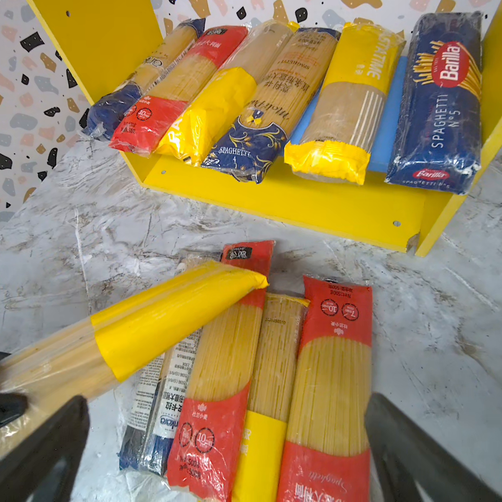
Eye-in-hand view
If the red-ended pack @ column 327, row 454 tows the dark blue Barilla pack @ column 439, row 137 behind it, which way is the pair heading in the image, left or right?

left

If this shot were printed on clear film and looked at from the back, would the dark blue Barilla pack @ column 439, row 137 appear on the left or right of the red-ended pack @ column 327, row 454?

left

